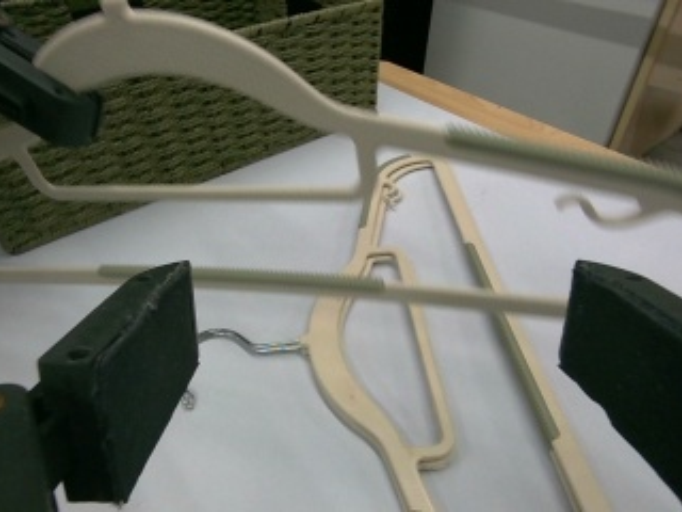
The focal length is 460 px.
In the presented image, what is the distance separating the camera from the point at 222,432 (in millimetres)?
242

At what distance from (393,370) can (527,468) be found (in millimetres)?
83

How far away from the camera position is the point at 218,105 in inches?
15.48

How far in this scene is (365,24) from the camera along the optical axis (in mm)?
439

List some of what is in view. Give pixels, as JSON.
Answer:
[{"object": "thin wire hook", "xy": [246, 342]}]

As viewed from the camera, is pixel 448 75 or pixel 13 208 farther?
pixel 448 75

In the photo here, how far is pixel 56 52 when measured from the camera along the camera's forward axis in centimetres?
16.2

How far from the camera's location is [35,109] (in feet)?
0.532

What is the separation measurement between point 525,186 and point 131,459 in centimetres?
39.5

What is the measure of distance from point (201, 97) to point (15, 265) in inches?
7.58

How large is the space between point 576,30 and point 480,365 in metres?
1.380

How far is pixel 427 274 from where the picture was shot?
0.326m

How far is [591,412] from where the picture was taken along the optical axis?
244mm

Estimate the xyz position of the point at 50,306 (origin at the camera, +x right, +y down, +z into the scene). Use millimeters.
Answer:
(-198, 34, 313)

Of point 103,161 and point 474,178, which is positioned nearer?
point 103,161

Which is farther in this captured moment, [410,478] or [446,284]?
[446,284]

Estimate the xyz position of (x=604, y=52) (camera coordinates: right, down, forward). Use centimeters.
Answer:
(73.3, -56.7, 128.4)

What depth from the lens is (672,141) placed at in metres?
1.646
